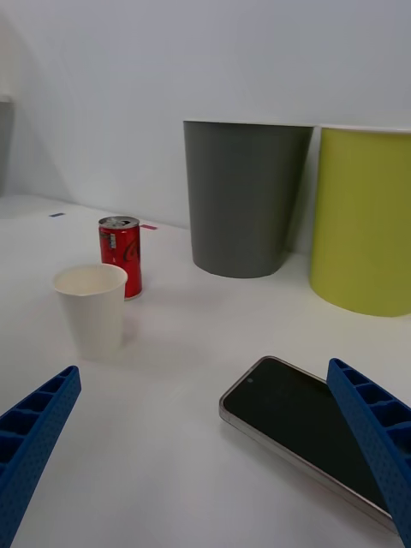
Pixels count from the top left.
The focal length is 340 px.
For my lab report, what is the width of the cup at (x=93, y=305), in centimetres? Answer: 5.7 centimetres or so.
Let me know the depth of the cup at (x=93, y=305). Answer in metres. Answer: Depth: 0.307 metres.
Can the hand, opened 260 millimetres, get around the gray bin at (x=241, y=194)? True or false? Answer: True
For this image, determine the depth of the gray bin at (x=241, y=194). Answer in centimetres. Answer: Looks like 47.4 centimetres.
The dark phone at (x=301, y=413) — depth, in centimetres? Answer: That's 24.4 centimetres.
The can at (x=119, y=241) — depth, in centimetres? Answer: Roughly 41.5 centimetres.
